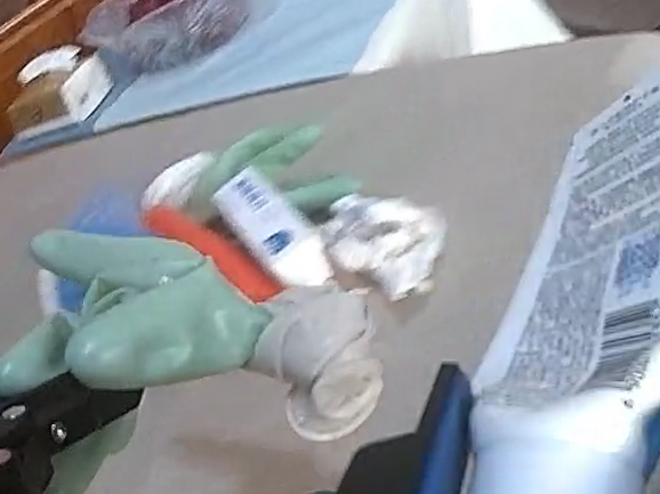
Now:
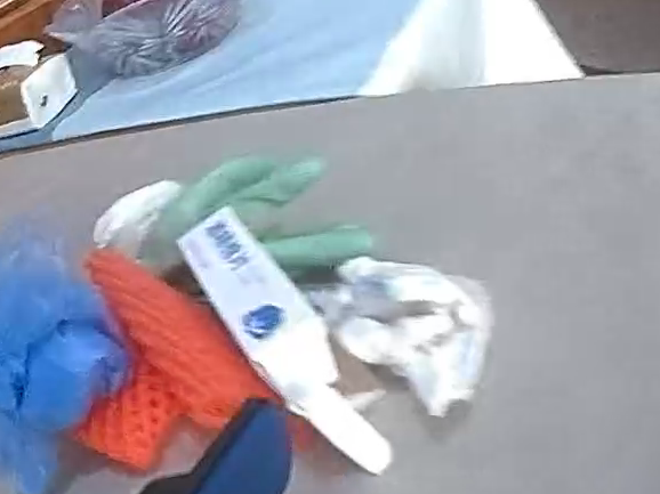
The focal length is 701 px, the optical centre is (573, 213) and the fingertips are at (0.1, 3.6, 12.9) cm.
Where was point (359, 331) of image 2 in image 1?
[346, 247]
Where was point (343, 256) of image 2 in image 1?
[334, 197]
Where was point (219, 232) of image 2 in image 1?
[244, 185]
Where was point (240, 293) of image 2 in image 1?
[261, 227]
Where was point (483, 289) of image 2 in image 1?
[439, 211]
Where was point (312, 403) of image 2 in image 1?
[310, 298]
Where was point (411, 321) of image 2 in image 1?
[383, 237]
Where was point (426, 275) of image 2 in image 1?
[396, 204]
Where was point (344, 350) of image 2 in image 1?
[336, 261]
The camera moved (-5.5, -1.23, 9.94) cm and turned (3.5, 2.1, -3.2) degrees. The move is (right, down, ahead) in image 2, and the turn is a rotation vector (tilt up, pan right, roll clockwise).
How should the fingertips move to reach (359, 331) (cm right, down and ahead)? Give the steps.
In image 1: (346, 247)
Lens distortion: small
Corrected for the turn = (346, 247) rotated by (-3.5, -2.1, 3.2) degrees = (313, 277)
Parallax in y = 277 - 331 = -54 px
Pixels from centre = 277 - 213 = 64 px
Depth = (focal length · move down - pixels from centre · move ahead) / parallax = (701 · (-1.23) - 64 · 9.94) / (-54) = (-862.23 - 636.16) / (-54) = -1498.39 / (-54) = 27.7 cm
Right of the camera ≈ -8.9 cm
Down from the camera ≈ 4.9 cm
From the fingertips = (right, down, depth) - fingertips = (-8.9, 4.9, 27.7) - (0.1, 3.6, 12.9) = (-9.0, 1.3, 14.8) cm
If I closed now, would that point be between the fingertips? no
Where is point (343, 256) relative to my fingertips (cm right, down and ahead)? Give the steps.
In image 1: (334, 197)
Lens distortion: small
Corrected for the turn = (334, 197) rotated by (-3.5, -2.1, 3.2) degrees = (305, 226)
Parallax in x = 305 - 343 = -38 px
Pixels from centre = 305 - 573 = -268 px
Depth = (focal length · move right - pixels from centre · move ahead) / parallax = (701 · (-5.5) - (-268) · 9.94) / (-38) = (-3855.5 - (-2663.92)) / (-38) = -1191.58 / (-38) = 31.4 cm
Right of the camera ≈ -10.7 cm
Down from the camera ≈ 2.0 cm
From the fingertips = (right, down, depth) - fingertips = (-10.7, 2.0, 31.4) - (0.1, 3.6, 12.9) = (-10.8, -1.6, 18.5) cm
If I closed now, would that point be between the fingertips? no
